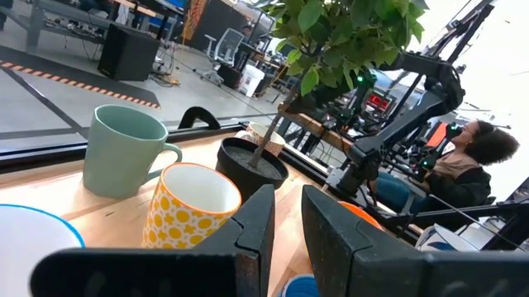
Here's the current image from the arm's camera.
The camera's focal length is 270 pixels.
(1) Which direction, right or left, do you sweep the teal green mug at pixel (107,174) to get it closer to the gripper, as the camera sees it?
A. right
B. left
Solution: A.
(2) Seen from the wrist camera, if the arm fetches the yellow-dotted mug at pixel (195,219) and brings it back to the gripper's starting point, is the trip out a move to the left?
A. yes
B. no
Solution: A.
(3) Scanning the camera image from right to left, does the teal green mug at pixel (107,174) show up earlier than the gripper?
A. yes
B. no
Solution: B.
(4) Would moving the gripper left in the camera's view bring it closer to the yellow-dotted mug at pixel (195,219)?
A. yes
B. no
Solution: A.
